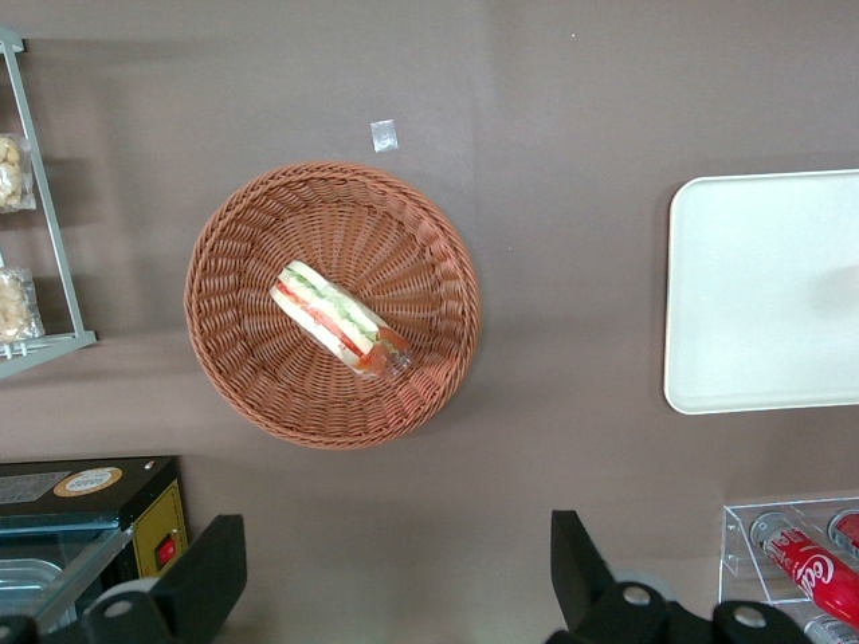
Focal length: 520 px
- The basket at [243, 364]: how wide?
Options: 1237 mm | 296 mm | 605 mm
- 296 mm
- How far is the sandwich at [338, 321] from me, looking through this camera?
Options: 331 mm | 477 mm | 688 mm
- 477 mm
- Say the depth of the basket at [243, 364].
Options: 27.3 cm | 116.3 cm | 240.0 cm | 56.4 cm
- 56.4 cm
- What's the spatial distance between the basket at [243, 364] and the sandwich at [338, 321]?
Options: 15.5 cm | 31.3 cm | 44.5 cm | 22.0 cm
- 15.5 cm
